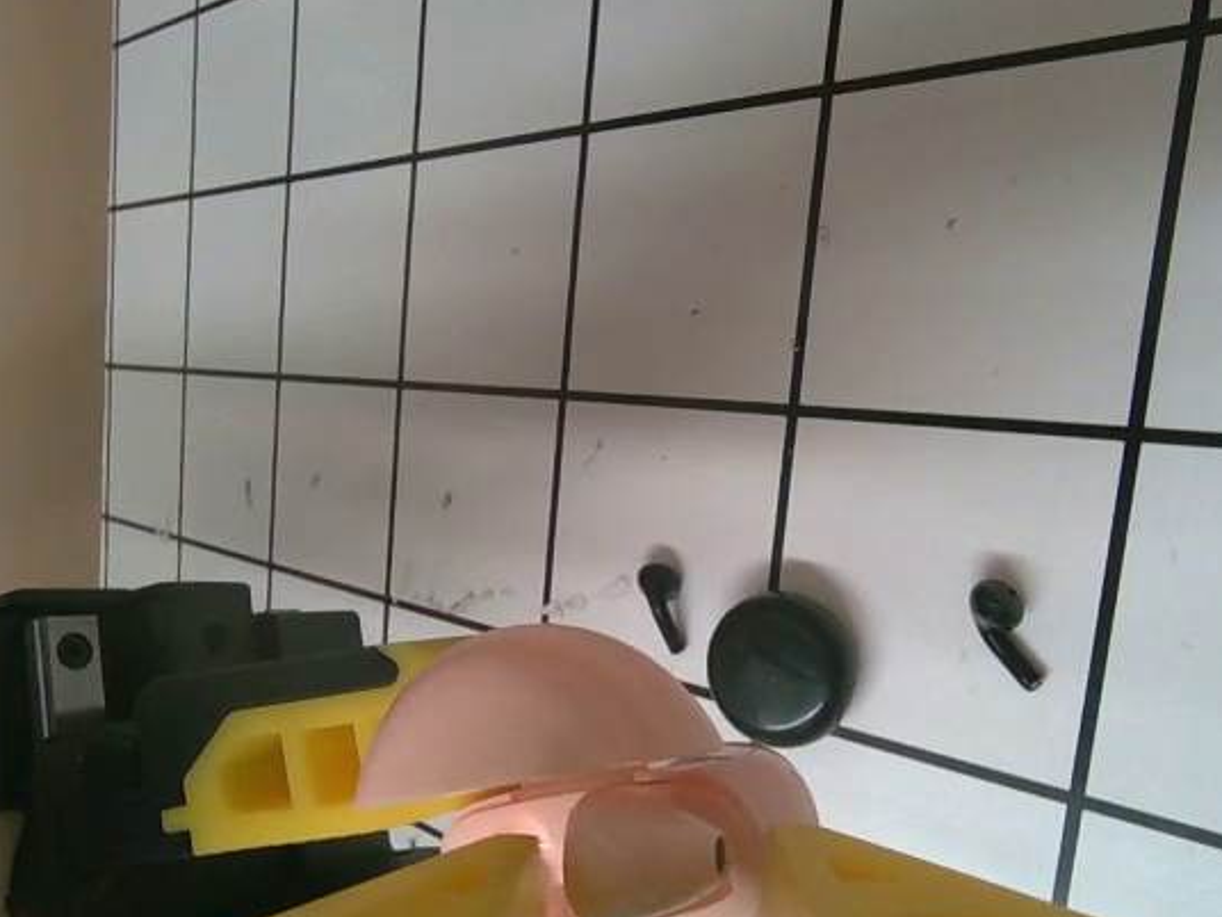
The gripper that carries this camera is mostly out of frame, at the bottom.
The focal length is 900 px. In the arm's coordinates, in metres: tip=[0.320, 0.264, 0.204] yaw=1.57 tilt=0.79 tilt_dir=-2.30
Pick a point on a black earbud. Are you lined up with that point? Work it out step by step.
Black earbud: at (995, 605)
Where the gripper would land if lowered straight down: (660, 874)
Error right in the image ≈ -0.018 m (as if seen from straight overhead; perspective puts the point's pixel right of the landing spot)
Error up in the image ≈ 0.020 m
Image right, in the arm's axes = (cos(yaw), sin(yaw)) = (cos(1.57), sin(1.57)) = (0.001, 1.000)
Image up, in the arm's axes = (-sin(yaw), cos(yaw)) = (-1.000, 0.001)
Move = error right × image right + error up × image up = -0.018 × (0.001, 1.000) + 0.020 × (-1.000, 0.001) = (-0.020, -0.018) m
Goal = tip + move = (0.320, 0.264) + (-0.020, -0.018) = (0.300, 0.246) m
Length of the move = √((-0.020)² + (-0.018)²) = 0.027 m
Lined up (within 0.02 m)? 0.027 ≥ 0.02, so no
